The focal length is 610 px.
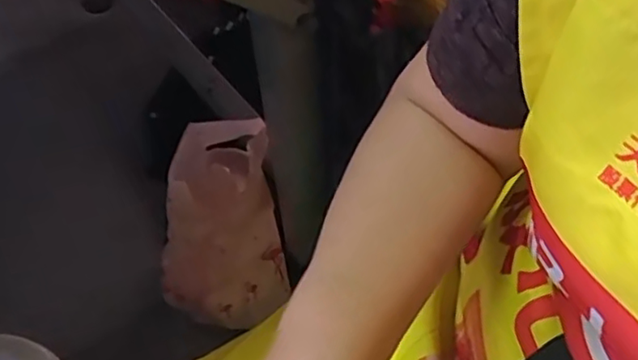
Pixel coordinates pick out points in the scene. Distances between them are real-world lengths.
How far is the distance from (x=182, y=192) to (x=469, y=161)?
549mm

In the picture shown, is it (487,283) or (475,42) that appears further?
(487,283)

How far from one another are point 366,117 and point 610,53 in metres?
1.109

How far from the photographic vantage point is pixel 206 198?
32.53 inches

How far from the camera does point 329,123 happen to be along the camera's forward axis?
1236mm

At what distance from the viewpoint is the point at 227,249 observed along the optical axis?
881mm

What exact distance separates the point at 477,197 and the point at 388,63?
105.6 cm

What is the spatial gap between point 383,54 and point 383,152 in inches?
40.47

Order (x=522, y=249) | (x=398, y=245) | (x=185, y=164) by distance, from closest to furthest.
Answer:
(x=398, y=245) < (x=522, y=249) < (x=185, y=164)

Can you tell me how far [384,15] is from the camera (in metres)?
1.473

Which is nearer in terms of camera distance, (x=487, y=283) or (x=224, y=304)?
(x=487, y=283)

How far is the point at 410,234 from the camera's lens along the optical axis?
0.278 metres

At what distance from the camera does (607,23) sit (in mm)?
210

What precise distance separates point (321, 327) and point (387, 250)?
0.171 feet

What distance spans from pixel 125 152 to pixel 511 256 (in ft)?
4.632

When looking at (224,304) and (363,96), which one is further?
(363,96)

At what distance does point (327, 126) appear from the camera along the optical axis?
1234 mm

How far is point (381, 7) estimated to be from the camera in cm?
147.3

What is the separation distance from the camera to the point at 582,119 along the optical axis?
22.7 centimetres

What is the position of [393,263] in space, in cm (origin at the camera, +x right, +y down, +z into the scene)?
(3.3, 3.6, 26.7)

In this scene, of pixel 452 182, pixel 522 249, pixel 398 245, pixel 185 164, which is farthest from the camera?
pixel 185 164

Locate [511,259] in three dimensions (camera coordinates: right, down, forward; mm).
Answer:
(111, 46, 353)

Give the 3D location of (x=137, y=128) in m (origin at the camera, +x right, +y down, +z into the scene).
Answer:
(-0.460, -0.130, 1.550)
